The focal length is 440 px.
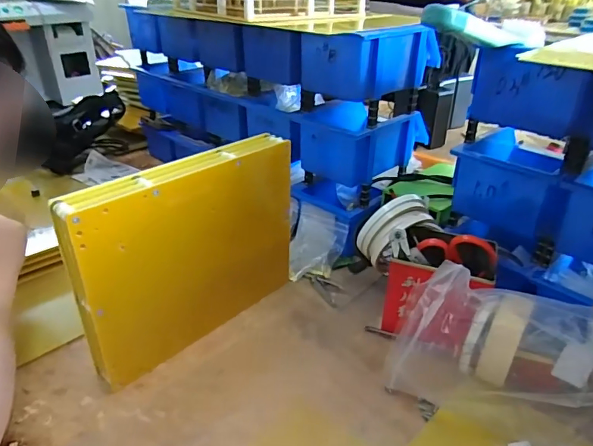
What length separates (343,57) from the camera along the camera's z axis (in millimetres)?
508

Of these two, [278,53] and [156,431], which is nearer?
[156,431]

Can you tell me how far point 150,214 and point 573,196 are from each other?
39.1cm

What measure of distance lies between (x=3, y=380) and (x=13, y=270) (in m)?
0.144

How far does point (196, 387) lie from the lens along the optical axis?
1.415 ft

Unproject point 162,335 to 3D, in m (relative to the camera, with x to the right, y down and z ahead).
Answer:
(-0.138, 0.116, 0.457)

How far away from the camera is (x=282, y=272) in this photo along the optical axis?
56.6cm

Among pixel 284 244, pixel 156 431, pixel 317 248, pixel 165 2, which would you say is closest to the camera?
pixel 156 431

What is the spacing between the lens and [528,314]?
0.397m

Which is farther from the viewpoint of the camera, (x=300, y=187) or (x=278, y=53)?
(x=300, y=187)

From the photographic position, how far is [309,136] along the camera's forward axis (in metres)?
0.591

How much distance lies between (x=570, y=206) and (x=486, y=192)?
83 mm

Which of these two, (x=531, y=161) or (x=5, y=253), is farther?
(x=531, y=161)

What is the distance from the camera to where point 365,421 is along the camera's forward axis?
40.4 centimetres

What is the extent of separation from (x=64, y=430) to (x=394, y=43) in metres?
0.519

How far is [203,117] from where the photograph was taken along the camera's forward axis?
0.751 m

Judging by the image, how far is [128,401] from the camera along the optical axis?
0.417 metres

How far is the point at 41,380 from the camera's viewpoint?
436mm

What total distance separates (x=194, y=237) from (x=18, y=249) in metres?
0.228

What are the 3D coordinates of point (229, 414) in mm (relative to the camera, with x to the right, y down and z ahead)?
(-61, 174, 402)

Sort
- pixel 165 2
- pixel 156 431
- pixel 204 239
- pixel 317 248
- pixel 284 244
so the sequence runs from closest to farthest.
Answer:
pixel 156 431, pixel 204 239, pixel 284 244, pixel 317 248, pixel 165 2

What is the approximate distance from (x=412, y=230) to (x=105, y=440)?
0.370 meters

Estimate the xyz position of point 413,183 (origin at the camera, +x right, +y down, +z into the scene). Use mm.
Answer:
(164, -55, 618)
